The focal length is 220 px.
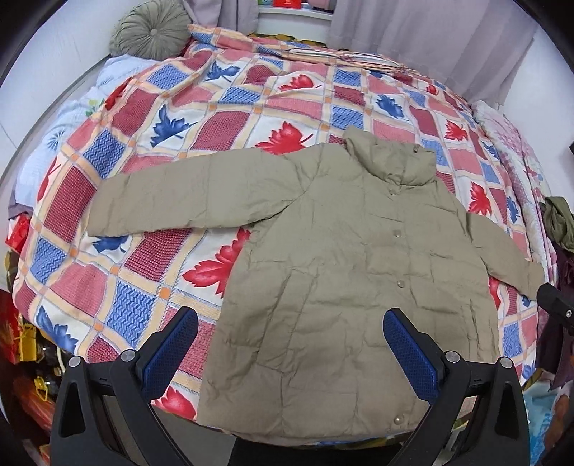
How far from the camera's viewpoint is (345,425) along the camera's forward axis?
22.0 cm

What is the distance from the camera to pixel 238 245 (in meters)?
0.367

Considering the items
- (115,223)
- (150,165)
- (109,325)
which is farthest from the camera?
(150,165)

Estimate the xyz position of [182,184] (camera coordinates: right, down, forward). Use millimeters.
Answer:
(-194, -112, 362)

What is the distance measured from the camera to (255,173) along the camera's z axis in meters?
0.380

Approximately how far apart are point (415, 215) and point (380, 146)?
17.2 centimetres

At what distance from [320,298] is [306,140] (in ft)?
1.212

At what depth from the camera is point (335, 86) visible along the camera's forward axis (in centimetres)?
56.4

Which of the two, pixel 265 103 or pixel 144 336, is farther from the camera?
pixel 265 103

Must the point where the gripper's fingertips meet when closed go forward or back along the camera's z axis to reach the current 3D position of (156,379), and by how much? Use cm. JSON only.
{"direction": "back", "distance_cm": 6.8}

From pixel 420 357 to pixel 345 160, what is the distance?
429mm

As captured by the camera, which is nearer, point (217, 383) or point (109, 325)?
point (217, 383)

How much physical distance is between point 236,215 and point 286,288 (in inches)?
5.49

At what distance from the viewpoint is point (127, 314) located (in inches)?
11.57

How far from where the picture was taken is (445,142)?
1.805ft

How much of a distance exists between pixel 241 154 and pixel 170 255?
228mm

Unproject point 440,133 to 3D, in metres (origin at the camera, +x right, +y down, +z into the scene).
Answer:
(0.517, -0.385, 0.558)

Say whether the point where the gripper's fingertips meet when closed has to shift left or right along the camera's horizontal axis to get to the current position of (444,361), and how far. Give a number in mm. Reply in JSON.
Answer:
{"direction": "right", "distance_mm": 59}

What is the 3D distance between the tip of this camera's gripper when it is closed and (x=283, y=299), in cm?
18.3

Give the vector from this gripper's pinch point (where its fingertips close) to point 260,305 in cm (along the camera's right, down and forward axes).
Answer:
(-3.9, 4.9, 17.2)

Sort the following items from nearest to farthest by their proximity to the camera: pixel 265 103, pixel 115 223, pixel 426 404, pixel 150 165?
pixel 426 404 → pixel 115 223 → pixel 150 165 → pixel 265 103

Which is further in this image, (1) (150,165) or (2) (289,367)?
(1) (150,165)

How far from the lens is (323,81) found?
564 millimetres

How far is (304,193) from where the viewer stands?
1.258 feet

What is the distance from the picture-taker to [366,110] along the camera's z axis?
0.527 metres

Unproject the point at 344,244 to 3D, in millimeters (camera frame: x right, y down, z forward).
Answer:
(93, -2, 361)

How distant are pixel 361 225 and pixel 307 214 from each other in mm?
96
